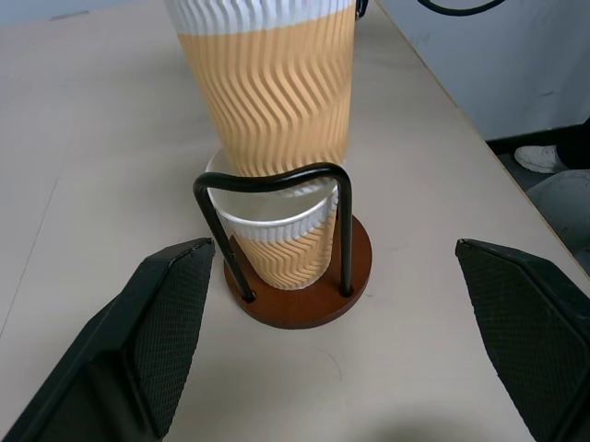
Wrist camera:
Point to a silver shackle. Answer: This photo doesn't show any silver shackle.
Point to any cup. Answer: (281, 244)
